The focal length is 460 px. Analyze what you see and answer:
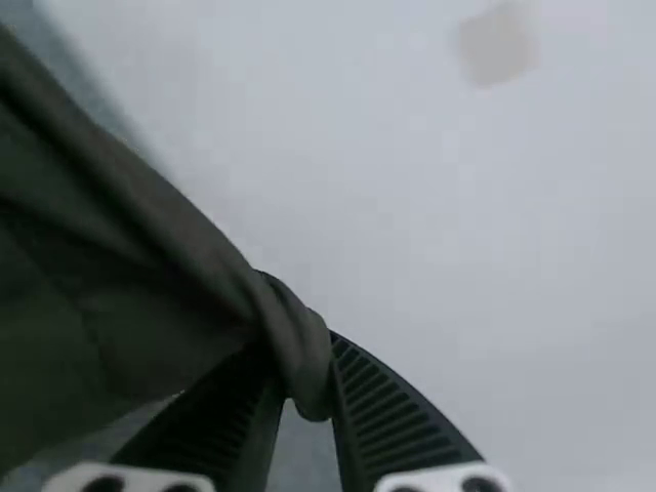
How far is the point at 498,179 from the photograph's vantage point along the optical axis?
0.266 m

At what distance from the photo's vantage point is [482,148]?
0.261m

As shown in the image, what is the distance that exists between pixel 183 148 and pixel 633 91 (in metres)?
0.251

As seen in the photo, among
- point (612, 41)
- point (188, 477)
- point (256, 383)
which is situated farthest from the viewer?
point (612, 41)

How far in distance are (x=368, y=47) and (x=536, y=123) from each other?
0.101 metres

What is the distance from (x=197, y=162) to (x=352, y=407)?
0.217m

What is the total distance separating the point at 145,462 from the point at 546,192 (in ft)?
0.829

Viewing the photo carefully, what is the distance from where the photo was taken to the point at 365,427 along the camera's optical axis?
90 millimetres

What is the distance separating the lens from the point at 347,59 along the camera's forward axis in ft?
0.829

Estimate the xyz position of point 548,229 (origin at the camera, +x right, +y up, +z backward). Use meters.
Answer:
(0.124, 0.010, -0.274)

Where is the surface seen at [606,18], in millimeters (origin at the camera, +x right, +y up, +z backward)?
(136, 116, -235)

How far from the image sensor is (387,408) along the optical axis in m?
0.096

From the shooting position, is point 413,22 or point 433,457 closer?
point 433,457

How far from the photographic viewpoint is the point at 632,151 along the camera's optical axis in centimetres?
25.5

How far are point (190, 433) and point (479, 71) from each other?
23.2 centimetres

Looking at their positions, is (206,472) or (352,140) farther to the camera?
(352,140)

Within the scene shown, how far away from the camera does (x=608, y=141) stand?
254 millimetres

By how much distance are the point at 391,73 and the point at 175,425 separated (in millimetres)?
218

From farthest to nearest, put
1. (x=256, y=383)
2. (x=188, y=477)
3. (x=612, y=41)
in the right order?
(x=612, y=41) > (x=256, y=383) > (x=188, y=477)

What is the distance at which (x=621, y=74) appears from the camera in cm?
24.3

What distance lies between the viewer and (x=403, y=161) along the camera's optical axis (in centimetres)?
26.7

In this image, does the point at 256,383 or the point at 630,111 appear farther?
the point at 630,111

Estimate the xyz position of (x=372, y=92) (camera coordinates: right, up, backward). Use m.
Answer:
(0.019, 0.085, -0.257)
